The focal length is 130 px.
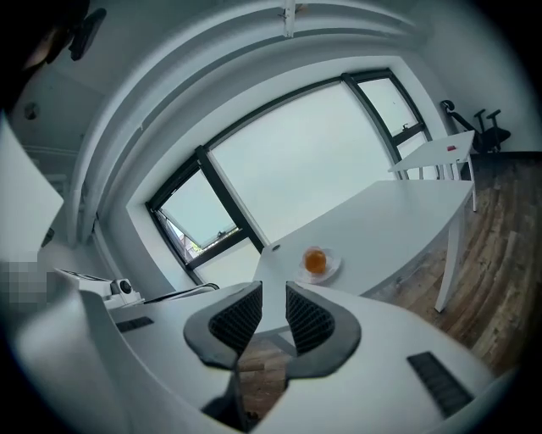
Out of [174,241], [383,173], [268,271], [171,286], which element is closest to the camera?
[268,271]

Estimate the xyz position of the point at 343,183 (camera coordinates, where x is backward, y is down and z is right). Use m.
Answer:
(-1.073, -0.286, 0.637)

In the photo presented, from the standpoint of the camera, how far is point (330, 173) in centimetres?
106.2

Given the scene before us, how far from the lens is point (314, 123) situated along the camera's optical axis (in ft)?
3.245

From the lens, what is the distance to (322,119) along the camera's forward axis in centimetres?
97.8

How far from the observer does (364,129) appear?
970 millimetres

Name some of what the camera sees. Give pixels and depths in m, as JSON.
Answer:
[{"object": "food", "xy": [315, 261], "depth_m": 0.336}]

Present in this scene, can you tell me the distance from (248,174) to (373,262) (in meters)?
1.061

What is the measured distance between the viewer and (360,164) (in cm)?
103.5

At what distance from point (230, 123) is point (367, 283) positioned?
130.0cm

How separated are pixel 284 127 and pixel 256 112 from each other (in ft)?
0.915

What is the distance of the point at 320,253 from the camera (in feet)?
1.131

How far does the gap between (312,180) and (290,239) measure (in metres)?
0.622

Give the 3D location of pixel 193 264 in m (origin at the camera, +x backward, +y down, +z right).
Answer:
(-1.195, 0.529, -0.859)

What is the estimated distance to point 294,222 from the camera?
114.6 centimetres

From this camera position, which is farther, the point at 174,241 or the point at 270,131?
the point at 174,241

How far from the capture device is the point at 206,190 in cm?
116.9

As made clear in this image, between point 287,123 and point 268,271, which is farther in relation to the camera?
point 287,123
